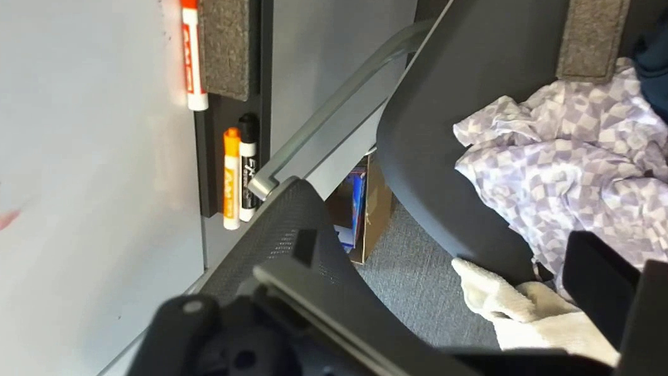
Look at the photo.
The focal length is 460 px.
Please tell me whether the spot at (183, 251) or the spot at (492, 14) is farther from the camera.
=> In terms of distance to the camera, between the spot at (183, 251) and the spot at (492, 14) the larger belongs to the spot at (183, 251).
How far back from the lens is the spot at (509, 27)?
=> The spot at (509, 27) appears at a camera distance of 17.5 inches.
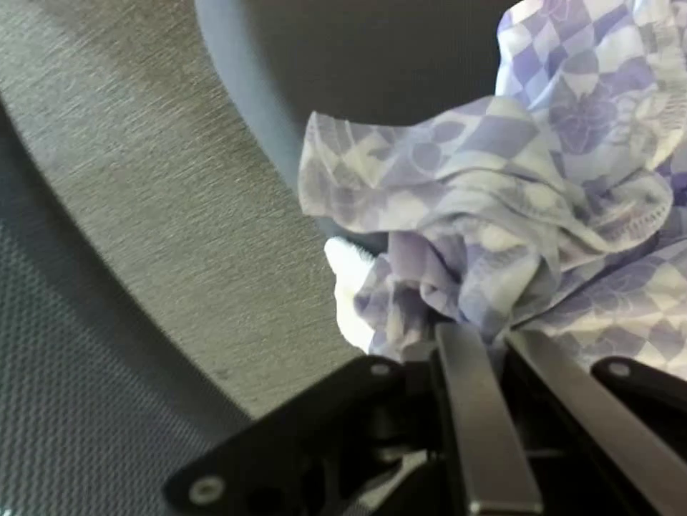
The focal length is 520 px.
Please tell me whether the spot at (174, 479) or the spot at (308, 356) is farther from the camera.
=> In terms of distance to the camera, between the spot at (174, 479) and the spot at (308, 356) the larger belongs to the spot at (308, 356).
How far back from the lens is the spot at (532, 380)?
=> The spot at (532, 380) appears at a camera distance of 4.5 inches.
